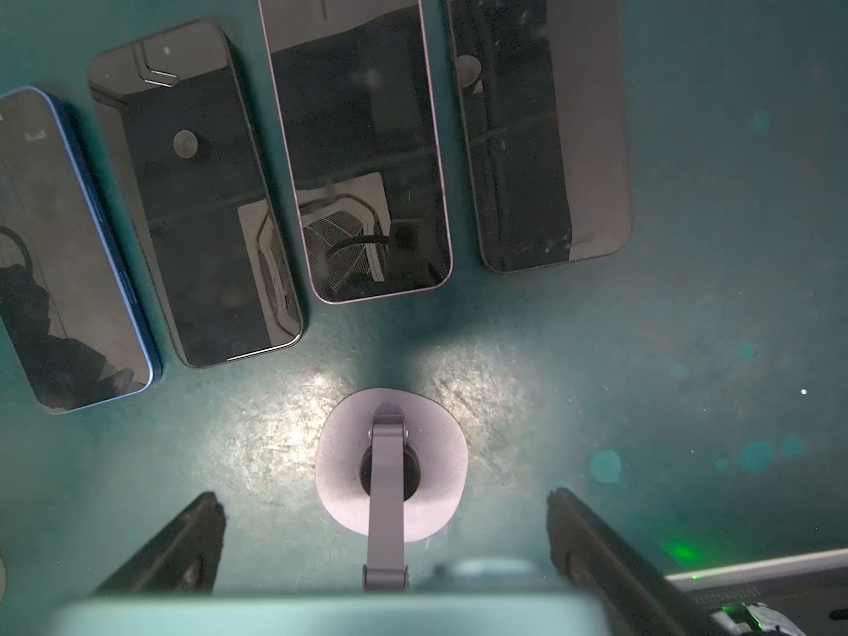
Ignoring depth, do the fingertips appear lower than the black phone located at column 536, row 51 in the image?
yes
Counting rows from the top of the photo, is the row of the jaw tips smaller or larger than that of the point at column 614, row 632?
smaller
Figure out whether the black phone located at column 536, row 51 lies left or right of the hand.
right
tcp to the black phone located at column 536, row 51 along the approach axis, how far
129 mm
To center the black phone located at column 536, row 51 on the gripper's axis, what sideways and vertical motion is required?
71 mm right; 112 mm up
